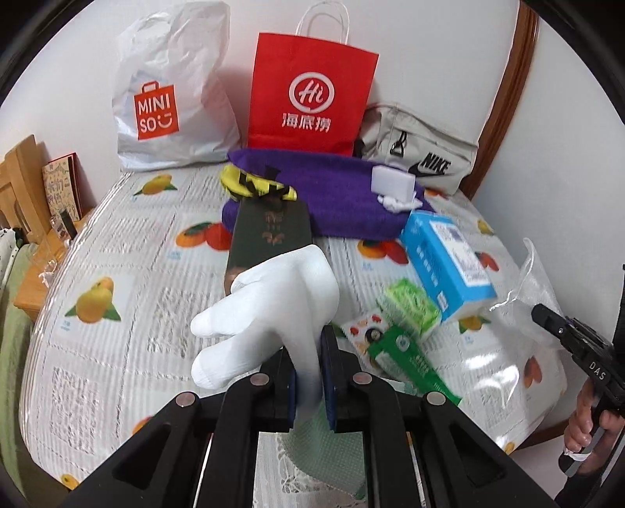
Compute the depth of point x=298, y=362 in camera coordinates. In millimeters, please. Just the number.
85

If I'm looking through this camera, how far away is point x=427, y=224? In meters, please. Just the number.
0.306

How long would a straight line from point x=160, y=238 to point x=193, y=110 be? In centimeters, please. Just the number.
21.7

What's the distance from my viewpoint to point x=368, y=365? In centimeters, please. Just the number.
22.0

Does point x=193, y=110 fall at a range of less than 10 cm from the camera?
No.

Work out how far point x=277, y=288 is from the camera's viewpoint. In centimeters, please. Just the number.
10.0

